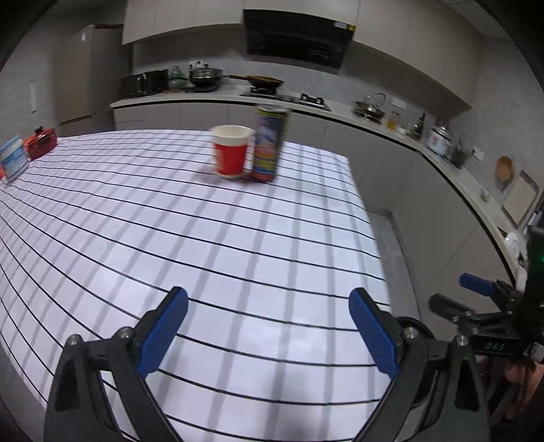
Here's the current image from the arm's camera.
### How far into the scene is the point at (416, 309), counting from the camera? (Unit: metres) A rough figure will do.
1.13 metres

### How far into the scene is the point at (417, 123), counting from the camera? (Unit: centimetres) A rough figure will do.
156 centimetres

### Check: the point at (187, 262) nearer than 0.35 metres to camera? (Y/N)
Y

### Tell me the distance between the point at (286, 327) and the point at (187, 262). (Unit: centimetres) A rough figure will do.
13 centimetres

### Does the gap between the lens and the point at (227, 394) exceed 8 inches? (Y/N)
N

